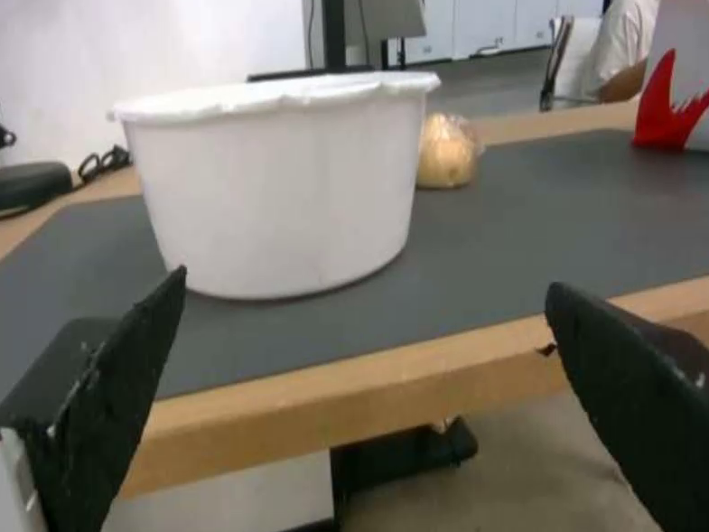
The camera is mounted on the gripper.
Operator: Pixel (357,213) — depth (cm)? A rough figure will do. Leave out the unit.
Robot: 28
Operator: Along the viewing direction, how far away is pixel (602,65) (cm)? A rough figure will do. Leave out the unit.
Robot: 202
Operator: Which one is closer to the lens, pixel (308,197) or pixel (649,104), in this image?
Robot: pixel (308,197)
